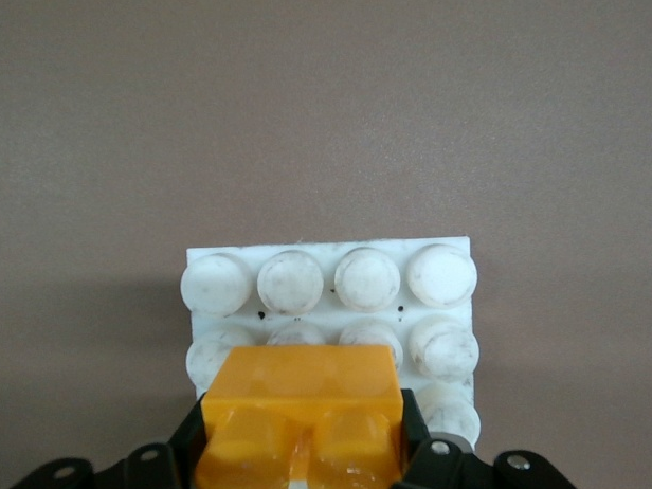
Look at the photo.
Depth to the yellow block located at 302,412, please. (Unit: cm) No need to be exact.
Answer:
The depth is 12 centimeters.
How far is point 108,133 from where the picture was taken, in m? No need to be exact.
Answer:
Close to 0.19 meters.
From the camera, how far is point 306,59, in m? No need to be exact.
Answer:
It's about 0.19 meters away.
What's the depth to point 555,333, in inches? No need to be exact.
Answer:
Its depth is about 7 inches.
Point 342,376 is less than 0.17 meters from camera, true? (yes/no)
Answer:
yes
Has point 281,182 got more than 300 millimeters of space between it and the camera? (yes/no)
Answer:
no
